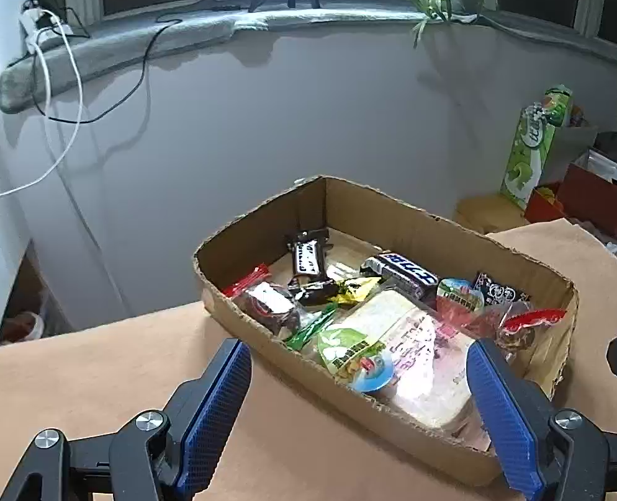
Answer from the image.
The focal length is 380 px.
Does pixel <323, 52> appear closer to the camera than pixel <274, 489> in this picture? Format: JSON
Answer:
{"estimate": false}
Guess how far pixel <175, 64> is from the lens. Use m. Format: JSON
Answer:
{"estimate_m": 0.532}
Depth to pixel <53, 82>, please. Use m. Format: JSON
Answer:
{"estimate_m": 0.467}
